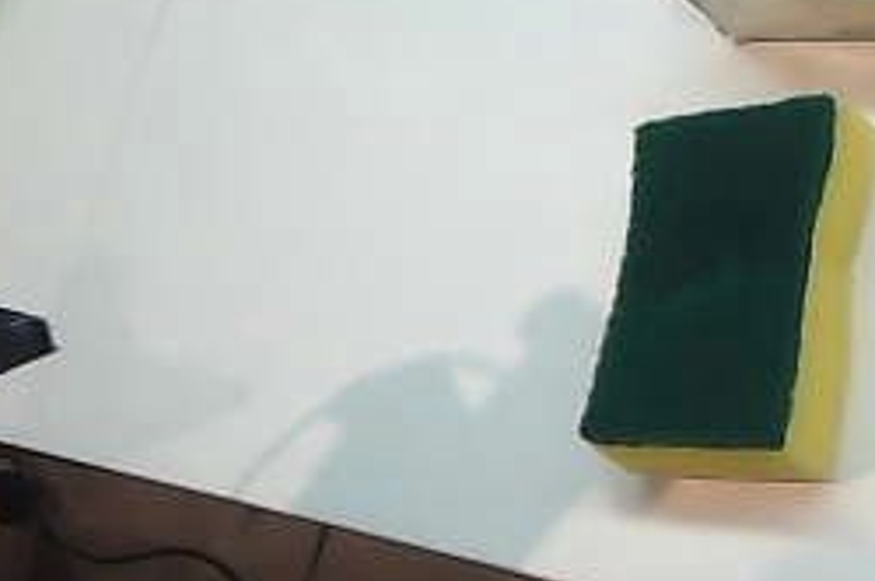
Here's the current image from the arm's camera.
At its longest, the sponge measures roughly 0.106 metres.
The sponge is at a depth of 0.431 metres.
